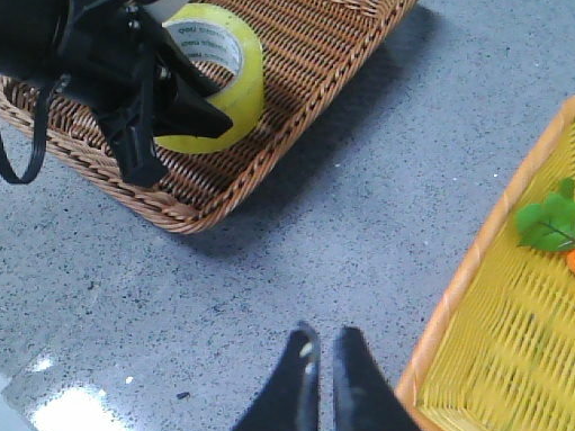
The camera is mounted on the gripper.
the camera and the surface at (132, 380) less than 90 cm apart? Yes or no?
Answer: yes
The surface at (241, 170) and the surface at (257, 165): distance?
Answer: That's roughly 6.6 cm.
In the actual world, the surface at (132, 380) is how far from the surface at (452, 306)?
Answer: I'd say 23.2 cm.
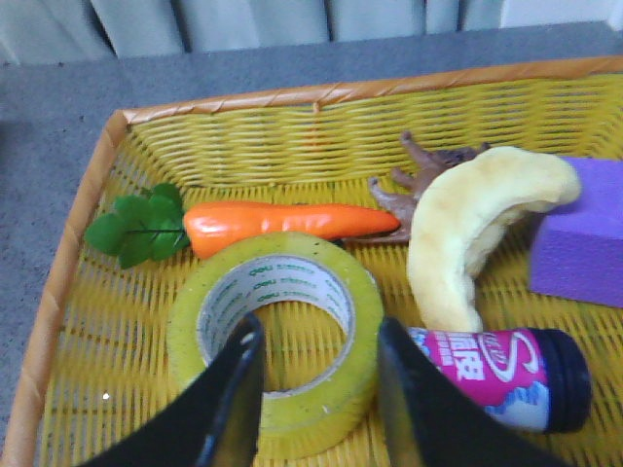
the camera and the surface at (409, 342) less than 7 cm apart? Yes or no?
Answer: no
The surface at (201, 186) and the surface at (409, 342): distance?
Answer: That's roughly 30.6 cm.
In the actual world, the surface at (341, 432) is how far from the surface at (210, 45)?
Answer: I'd say 45.1 cm.
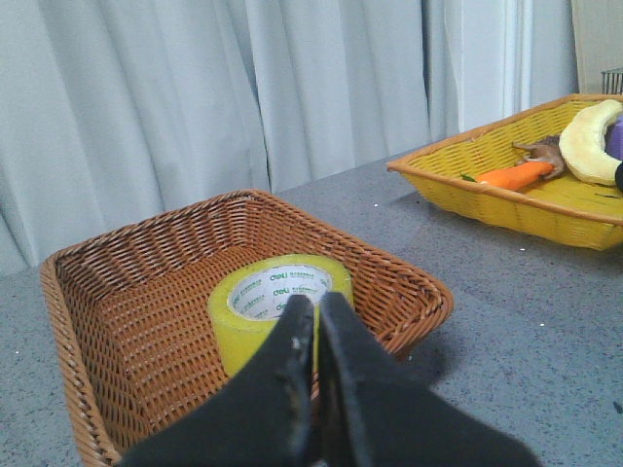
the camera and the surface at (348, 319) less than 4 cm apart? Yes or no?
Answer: no
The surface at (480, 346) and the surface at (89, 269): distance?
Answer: That's roughly 37.5 cm.
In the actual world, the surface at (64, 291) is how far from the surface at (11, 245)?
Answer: I'd say 23.1 cm.
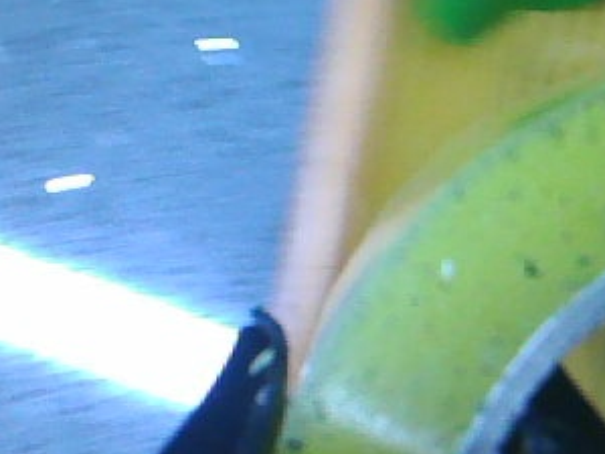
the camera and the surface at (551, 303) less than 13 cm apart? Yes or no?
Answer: yes
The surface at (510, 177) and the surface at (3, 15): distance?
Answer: That's roughly 20.6 cm.
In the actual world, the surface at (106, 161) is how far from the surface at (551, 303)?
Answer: I'd say 18.8 cm.
